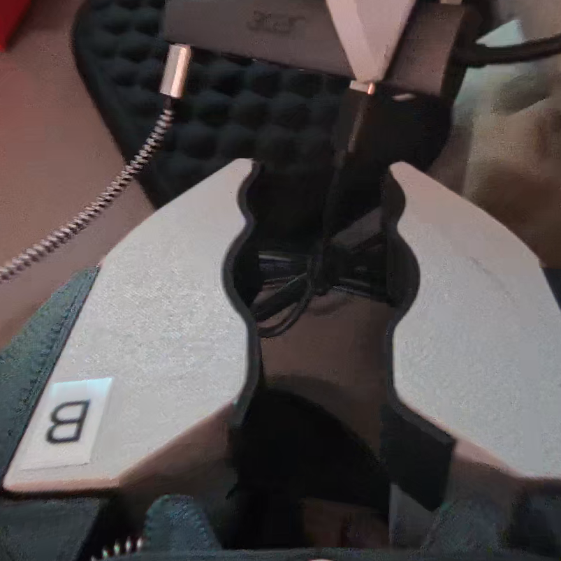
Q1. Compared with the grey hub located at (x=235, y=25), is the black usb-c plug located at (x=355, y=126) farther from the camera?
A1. No.

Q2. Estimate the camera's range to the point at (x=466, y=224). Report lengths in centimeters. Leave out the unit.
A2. 11

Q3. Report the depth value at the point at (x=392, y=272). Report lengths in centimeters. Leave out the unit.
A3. 11

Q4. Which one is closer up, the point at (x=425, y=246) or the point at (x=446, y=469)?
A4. point at (x=446, y=469)

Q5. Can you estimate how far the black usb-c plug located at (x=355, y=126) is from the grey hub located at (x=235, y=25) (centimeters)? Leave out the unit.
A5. 6

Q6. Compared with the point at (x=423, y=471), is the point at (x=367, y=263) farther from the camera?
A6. Yes.

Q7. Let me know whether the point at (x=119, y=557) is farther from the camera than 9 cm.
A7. No.

